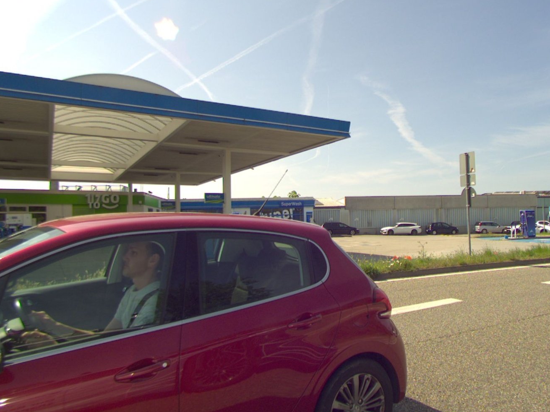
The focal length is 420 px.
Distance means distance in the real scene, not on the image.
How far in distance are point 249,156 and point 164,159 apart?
15.6 ft

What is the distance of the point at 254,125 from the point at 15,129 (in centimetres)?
889

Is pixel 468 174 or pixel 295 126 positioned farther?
pixel 295 126

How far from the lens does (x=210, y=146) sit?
19598mm

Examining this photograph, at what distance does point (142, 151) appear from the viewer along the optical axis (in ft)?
70.3

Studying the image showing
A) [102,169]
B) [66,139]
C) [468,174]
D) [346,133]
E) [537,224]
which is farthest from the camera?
[537,224]

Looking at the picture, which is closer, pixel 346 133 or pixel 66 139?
pixel 346 133

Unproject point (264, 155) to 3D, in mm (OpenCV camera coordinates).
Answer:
(-556, -2658, 22773)

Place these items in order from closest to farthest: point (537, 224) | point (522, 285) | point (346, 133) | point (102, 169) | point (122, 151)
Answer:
point (522, 285), point (346, 133), point (122, 151), point (102, 169), point (537, 224)

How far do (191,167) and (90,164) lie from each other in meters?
5.91

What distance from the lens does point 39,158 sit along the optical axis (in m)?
22.3

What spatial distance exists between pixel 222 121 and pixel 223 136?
2.71 metres

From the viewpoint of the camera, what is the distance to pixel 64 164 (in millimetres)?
24754

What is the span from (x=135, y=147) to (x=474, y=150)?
1731 centimetres

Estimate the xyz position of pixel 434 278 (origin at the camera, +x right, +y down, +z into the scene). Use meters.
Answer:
(3.50, 1.52, 8.96)

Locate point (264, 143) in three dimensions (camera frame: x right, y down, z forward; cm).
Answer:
(-46, -280, 1935)

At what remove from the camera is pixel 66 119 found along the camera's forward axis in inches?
703

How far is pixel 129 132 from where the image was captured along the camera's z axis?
18.0 m

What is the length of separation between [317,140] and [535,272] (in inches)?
436

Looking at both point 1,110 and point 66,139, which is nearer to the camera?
point 1,110

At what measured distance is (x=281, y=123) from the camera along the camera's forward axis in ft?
53.0

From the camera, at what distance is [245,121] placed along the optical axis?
15404mm

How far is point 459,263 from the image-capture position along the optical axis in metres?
10.4
